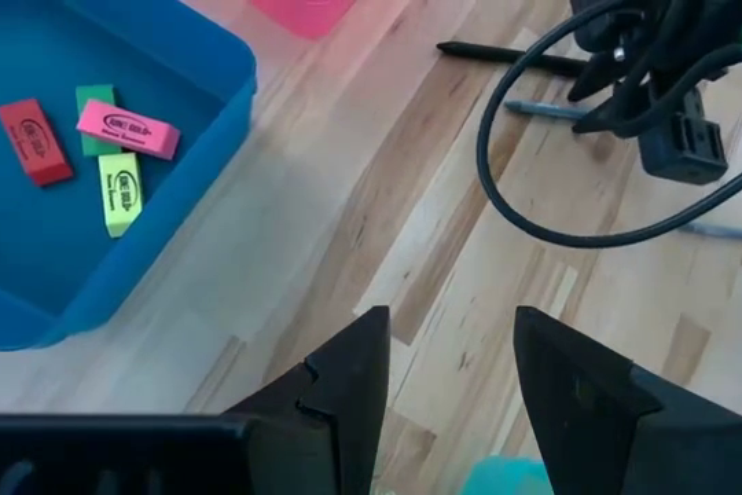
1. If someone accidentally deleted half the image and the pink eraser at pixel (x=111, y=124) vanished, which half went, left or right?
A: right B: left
B: left
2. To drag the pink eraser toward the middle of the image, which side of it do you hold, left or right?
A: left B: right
B: right
